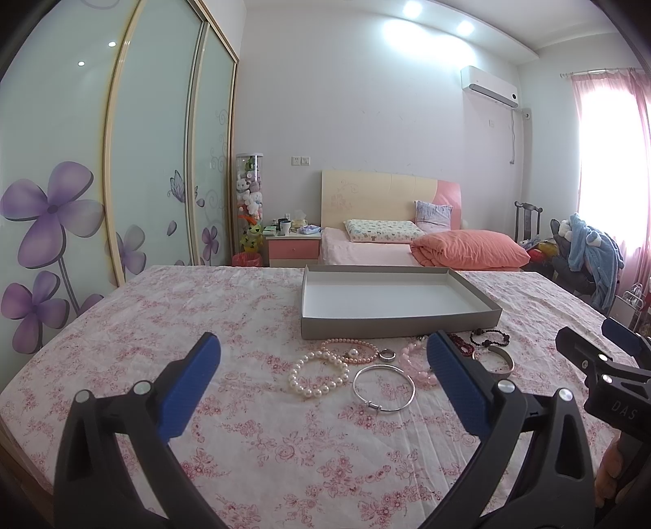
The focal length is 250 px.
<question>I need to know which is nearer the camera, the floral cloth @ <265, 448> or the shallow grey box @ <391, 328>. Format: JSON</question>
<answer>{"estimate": "floral cloth"}</answer>
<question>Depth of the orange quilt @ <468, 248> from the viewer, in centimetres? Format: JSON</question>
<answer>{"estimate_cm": 125.2}</answer>
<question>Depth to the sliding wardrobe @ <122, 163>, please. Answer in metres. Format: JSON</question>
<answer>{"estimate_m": 0.739}</answer>
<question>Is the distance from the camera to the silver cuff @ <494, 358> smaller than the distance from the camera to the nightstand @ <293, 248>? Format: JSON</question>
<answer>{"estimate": true}</answer>
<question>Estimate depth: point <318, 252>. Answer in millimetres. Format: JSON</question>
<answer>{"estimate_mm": 2146}</answer>
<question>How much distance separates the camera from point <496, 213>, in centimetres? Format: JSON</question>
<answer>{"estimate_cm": 249.9}</answer>
